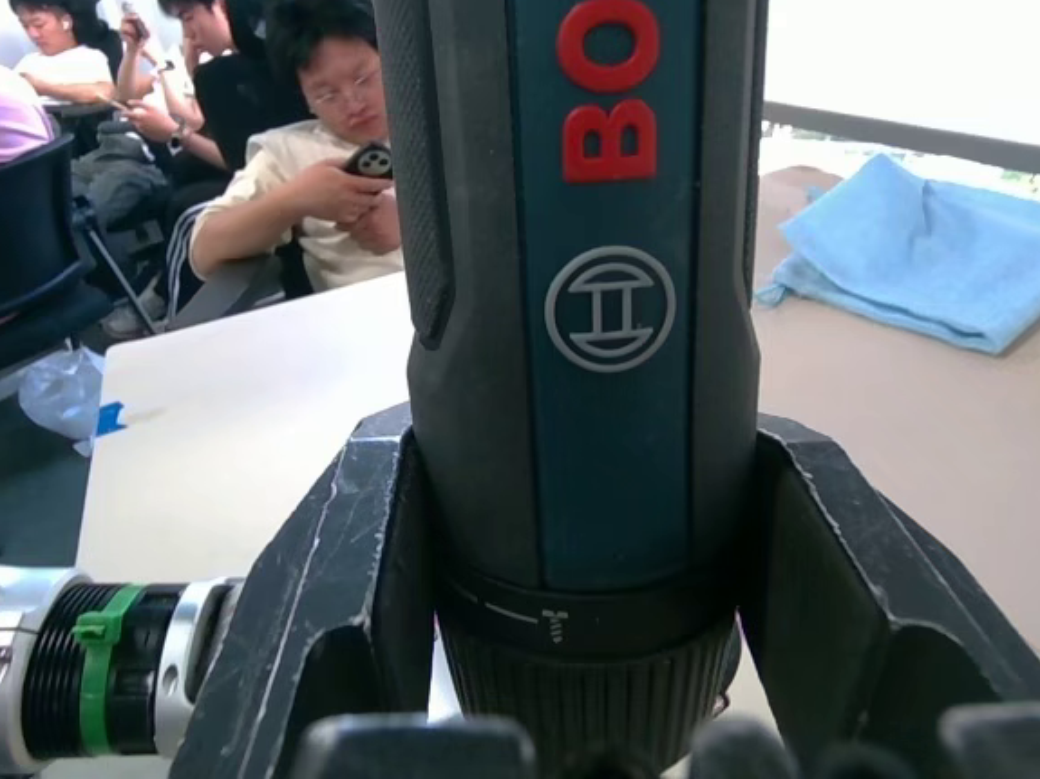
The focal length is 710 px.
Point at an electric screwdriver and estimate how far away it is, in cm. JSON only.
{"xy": [572, 55], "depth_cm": 5.8}
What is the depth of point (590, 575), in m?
0.071
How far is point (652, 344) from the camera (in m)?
0.064
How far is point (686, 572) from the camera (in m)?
0.074
